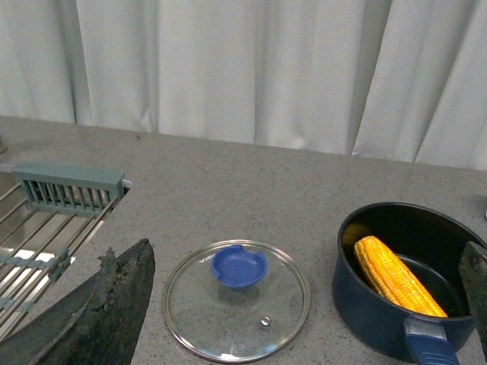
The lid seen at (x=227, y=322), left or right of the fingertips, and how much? 5.6 cm to the left
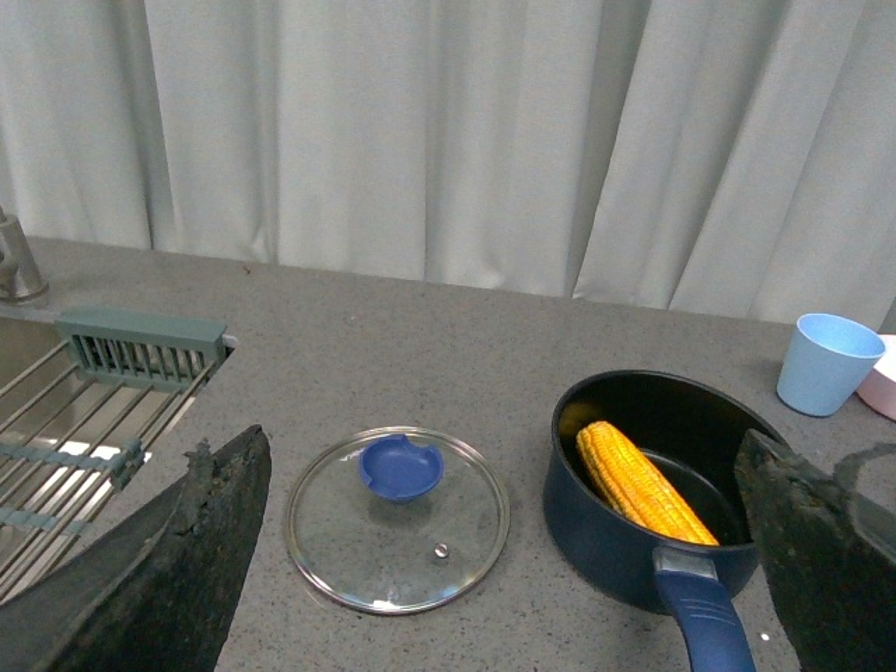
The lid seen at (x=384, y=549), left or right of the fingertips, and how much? 5.4 cm to the left
